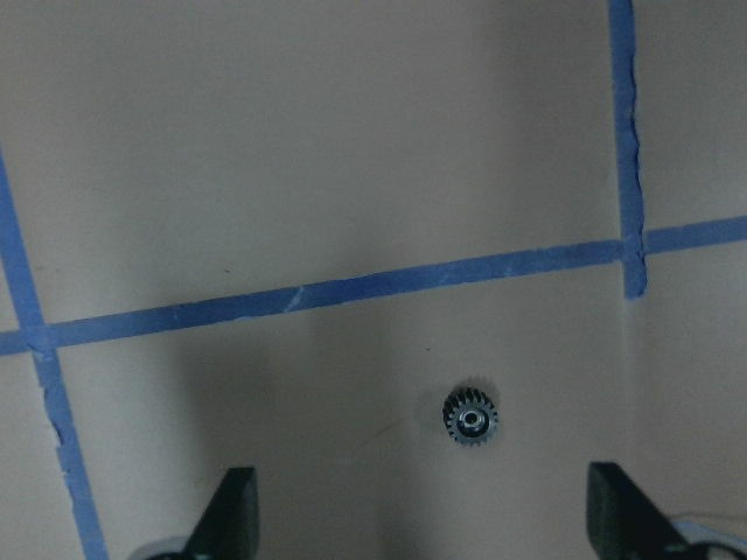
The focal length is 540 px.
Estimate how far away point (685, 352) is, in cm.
23.1
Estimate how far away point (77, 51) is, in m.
0.200
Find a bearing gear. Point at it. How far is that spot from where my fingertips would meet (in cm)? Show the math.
Where the fingertips would meet: at (418, 476), depth ≈ 16.0 cm
Bearing gear: at (470, 414), depth ≈ 22.9 cm
Ahead = object depth - fingertip depth = 22.9 - 16.0 = 6.9 cm
Right of the fingertips ≈ 2.7 cm
Down from the fingertips ≈ -0.1 cm
Distance = √(ahead² + right² + down²) = √(6.9² + 2.7² + (-0.1)²) = 7.4 cm
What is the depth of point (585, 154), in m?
0.215
